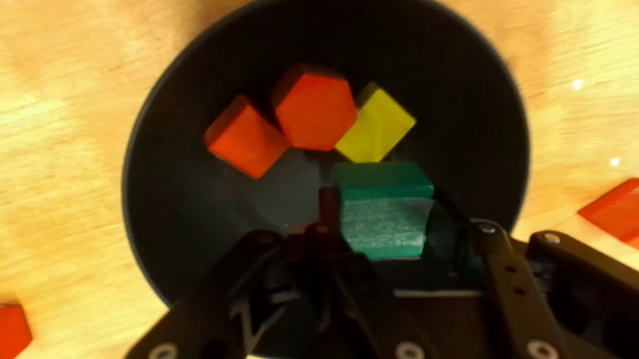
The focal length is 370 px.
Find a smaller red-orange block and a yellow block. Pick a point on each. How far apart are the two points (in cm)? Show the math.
Smaller red-orange block: at (248, 141), depth ≈ 16.9 cm
Yellow block: at (377, 126), depth ≈ 18.3 cm
Offset in the image plane ≈ 6.2 cm
Depth offset = 18.3 − 16.9 = 1.4 cm
Total distance = √(offset in the image plane² + depth offset²) = √(6.2² + 1.4²) = 6.4 cm
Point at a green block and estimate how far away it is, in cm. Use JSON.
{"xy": [387, 226], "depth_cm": 15.9}
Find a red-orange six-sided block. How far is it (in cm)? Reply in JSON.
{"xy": [315, 112], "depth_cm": 16.4}
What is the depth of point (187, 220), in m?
0.180
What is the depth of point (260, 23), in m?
0.138
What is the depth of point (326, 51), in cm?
16.8
